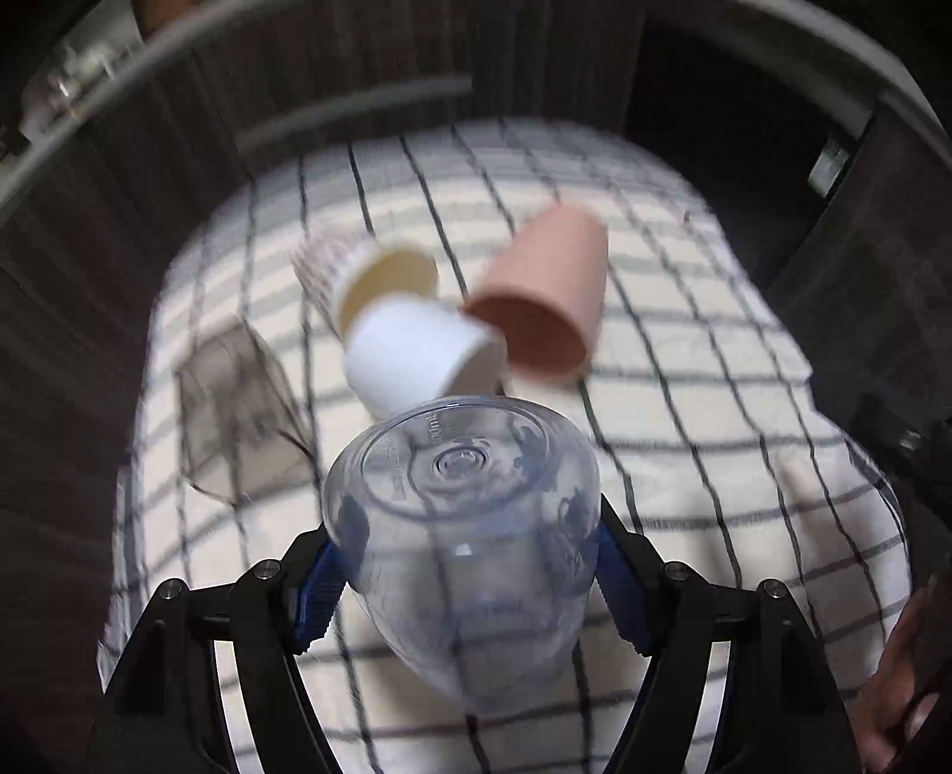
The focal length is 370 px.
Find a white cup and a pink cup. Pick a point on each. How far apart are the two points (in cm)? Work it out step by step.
White cup: pixel (411, 353), depth: about 15.9 cm
Pink cup: pixel (543, 289), depth: about 16.1 cm
Offset in the image plane: about 6.7 cm
Depth offset = 16.1 - 15.9 = 0.2 cm
Total distance = sqrt(offset in the image plane^2 + depth offset^2) = sqrt(6.7^2 + 0.2^2) = 6.7 cm
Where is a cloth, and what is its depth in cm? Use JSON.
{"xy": [719, 458], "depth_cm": 19.3}
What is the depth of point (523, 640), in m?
0.080
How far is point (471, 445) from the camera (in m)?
0.089
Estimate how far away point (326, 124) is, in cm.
62.6
